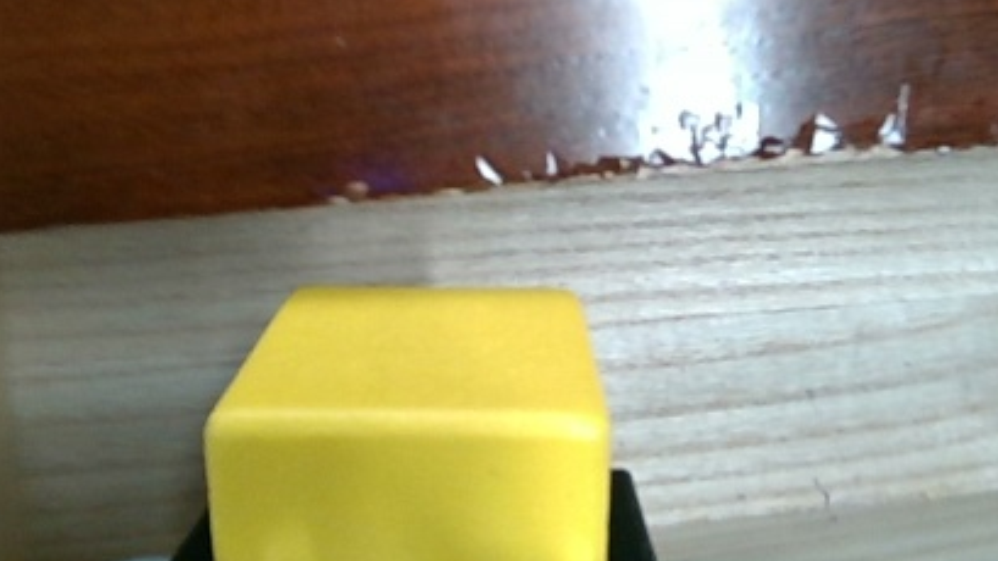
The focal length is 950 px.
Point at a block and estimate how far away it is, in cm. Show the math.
Position in the image: (408, 454)
Edges: (213, 521), (606, 521)
Apparent size = 606 - 213 = 393 px
True size ≈ 4.8 cm
Distance from the camera = focal length * true size / apparent size = 950 * 4.8 / 393 = 11.6 cm
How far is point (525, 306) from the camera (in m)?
0.150
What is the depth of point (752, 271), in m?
0.248
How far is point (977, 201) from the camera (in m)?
0.253
